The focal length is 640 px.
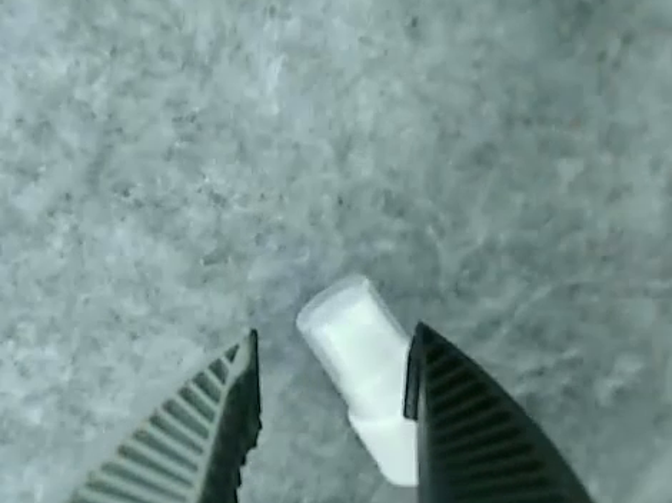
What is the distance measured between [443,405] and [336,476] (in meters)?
0.051

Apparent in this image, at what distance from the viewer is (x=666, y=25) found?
0.142 metres

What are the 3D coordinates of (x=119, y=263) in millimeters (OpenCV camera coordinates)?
(-45, 3, 134)

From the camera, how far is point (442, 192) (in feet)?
0.460

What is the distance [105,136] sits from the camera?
5.16 inches

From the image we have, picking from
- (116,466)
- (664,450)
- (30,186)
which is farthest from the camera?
(664,450)

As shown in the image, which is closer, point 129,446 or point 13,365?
point 129,446

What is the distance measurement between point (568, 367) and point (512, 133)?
5.5 centimetres

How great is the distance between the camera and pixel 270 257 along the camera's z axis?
13.8cm

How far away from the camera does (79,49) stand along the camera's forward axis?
12.8 centimetres

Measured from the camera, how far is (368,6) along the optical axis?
0.439 ft

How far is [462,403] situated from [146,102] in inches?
3.33

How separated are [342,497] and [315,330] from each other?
42 mm

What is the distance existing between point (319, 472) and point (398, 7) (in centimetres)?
10.2

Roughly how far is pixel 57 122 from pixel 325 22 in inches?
2.25

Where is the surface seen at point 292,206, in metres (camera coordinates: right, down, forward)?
(-0.009, -0.010, 0.137)

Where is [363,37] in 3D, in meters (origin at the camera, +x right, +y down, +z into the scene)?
(0.006, -0.044, 0.134)

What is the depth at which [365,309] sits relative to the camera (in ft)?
0.442

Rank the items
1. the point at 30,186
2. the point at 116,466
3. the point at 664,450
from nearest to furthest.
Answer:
1. the point at 116,466
2. the point at 30,186
3. the point at 664,450

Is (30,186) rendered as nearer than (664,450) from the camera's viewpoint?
Yes

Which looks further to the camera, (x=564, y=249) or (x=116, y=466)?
(x=564, y=249)

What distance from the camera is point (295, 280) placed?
0.456 ft

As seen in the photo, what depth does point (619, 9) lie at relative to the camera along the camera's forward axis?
5.51 inches
